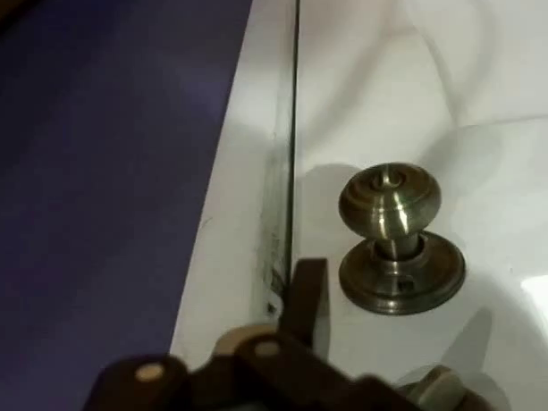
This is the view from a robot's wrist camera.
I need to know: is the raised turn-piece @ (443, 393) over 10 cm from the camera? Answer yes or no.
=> yes
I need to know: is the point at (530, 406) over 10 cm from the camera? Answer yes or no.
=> yes
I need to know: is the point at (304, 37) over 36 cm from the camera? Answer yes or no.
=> yes
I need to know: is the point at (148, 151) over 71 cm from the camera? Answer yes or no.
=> no
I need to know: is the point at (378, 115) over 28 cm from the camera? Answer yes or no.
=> yes
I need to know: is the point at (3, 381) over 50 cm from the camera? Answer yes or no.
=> no
